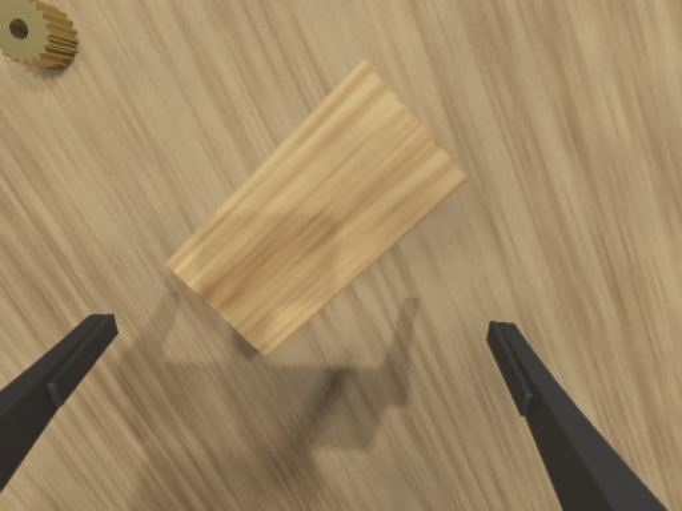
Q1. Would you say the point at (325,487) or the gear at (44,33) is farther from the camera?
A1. The point at (325,487) is farther.

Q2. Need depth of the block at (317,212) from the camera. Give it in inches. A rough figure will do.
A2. Around 6 inches.

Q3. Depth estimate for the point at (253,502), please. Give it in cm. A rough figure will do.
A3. Around 22 centimeters.

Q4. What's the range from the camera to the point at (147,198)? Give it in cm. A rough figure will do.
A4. 18 centimeters or so.

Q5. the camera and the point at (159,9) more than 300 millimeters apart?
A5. No

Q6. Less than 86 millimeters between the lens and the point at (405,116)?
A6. No

